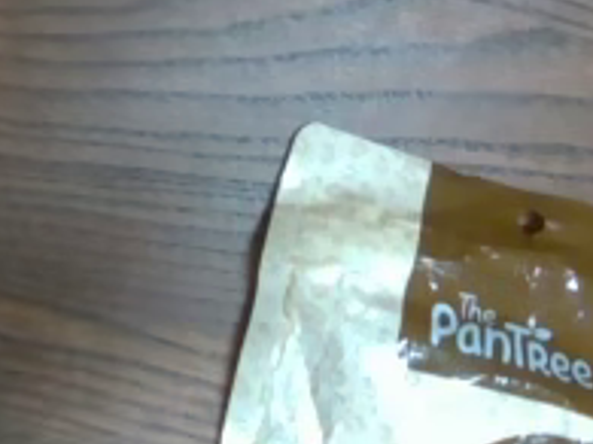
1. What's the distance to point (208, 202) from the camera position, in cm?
The camera is 30 cm from point (208, 202).
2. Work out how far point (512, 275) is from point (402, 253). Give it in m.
Straight line: 0.03 m.
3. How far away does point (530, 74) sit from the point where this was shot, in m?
Its depth is about 0.32 m.
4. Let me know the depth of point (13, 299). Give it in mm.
I'd say 292 mm.
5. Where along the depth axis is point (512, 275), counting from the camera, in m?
Looks like 0.31 m.
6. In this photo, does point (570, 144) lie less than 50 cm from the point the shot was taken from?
Yes
